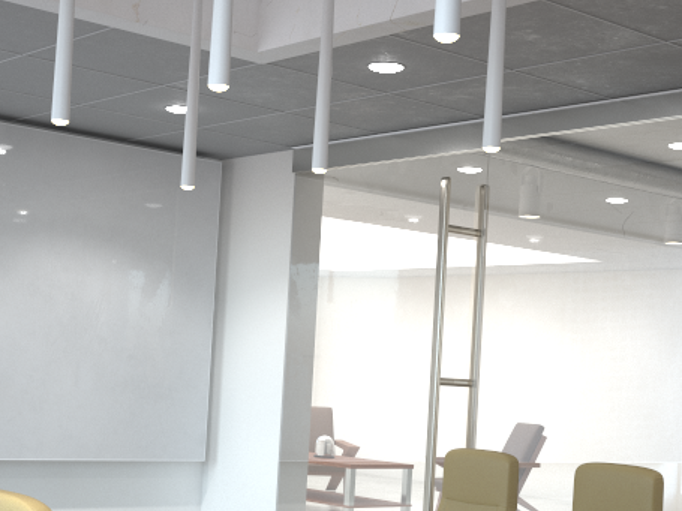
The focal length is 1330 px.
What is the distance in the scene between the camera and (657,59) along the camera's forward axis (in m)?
7.28

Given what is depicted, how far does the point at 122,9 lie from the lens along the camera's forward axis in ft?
22.5

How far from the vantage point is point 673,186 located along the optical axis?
7.93 m

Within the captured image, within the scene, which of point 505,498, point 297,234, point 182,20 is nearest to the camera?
point 505,498

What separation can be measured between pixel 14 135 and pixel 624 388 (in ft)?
15.5

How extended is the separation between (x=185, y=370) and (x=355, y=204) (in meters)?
2.04

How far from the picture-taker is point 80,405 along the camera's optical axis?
394 inches

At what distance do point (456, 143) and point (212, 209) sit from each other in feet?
8.34

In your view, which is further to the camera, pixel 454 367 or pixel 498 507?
pixel 454 367

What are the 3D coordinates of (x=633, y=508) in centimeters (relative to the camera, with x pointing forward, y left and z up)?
(579, -126, -110)

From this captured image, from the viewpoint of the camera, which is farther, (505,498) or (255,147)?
(255,147)

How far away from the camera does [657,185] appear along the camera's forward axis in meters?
8.02

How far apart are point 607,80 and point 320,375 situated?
3.37m

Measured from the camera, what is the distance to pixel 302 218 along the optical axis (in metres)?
10.4

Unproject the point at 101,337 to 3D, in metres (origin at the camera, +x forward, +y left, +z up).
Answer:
(10.16, 1.85, -0.63)

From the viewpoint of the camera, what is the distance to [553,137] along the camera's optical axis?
28.3 feet

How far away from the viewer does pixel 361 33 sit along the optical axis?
6.96 metres

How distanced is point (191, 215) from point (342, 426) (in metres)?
2.24

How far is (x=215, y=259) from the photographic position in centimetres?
1093

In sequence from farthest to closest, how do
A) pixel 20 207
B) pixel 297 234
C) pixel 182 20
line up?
pixel 297 234 → pixel 20 207 → pixel 182 20

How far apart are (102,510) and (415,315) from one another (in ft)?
10.0

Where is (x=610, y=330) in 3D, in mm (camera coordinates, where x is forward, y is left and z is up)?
(8139, -1624, -458)

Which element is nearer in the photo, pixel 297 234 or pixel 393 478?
pixel 393 478
